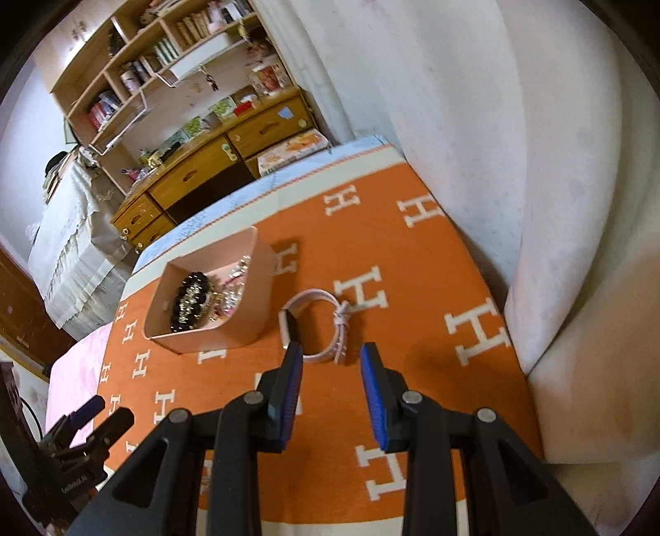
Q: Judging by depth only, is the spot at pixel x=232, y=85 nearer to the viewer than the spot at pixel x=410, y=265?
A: Nope
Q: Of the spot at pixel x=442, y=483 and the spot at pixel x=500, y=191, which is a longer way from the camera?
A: The spot at pixel x=500, y=191
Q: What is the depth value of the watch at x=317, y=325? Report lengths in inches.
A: 9.0 inches
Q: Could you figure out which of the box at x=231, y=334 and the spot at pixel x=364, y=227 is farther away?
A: The spot at pixel x=364, y=227
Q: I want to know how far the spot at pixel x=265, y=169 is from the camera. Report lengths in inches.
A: 29.3 inches
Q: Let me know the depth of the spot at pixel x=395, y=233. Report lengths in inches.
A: 10.0 inches
